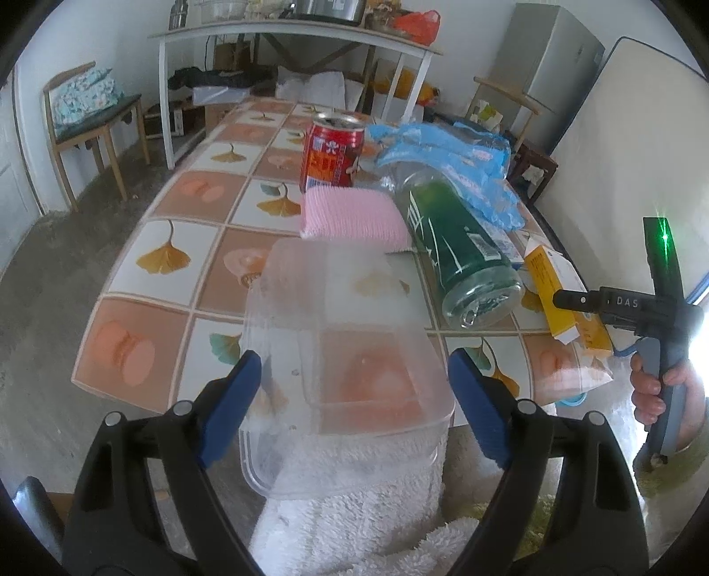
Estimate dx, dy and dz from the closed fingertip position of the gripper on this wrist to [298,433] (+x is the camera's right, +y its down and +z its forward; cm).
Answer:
(-3.5, 5.7, 1.6)

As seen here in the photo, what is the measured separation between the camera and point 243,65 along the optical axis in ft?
4.185

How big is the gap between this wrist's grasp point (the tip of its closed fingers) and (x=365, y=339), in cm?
6.6

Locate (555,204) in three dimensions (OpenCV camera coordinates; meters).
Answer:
(1.407, -0.558, 1.507)

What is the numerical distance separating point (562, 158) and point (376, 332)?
2138 mm

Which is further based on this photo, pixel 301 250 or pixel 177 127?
pixel 177 127

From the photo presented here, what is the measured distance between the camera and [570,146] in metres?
1.320

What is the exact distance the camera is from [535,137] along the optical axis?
1.555 metres

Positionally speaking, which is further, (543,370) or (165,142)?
(165,142)

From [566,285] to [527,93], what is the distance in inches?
77.59

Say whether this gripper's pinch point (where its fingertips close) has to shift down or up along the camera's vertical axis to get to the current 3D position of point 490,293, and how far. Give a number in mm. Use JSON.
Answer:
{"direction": "up", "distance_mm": 27}

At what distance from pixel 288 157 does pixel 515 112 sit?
1.981m

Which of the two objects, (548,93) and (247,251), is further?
(548,93)

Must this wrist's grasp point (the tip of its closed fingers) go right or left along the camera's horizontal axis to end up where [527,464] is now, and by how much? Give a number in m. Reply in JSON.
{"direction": "right", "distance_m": 0.042}

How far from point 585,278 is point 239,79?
216.0 centimetres

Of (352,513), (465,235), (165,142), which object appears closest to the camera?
(352,513)

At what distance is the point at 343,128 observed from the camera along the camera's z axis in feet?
0.789

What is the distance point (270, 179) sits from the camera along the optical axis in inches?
12.08

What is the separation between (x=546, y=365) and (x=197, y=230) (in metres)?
0.371

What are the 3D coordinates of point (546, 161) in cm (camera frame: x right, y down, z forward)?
(114.8, -74.1, 123.5)

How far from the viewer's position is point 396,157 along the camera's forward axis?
0.946 feet

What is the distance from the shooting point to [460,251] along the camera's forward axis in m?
0.203

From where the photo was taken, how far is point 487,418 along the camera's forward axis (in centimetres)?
7.2

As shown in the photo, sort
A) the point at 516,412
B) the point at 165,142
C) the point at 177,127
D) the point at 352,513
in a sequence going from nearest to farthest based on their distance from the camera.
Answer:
the point at 516,412
the point at 352,513
the point at 165,142
the point at 177,127

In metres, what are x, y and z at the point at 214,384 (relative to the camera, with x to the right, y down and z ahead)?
(-0.049, 0.035, 0.080)

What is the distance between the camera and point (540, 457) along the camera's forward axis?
0.047 meters

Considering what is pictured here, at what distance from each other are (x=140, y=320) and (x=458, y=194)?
31.3cm
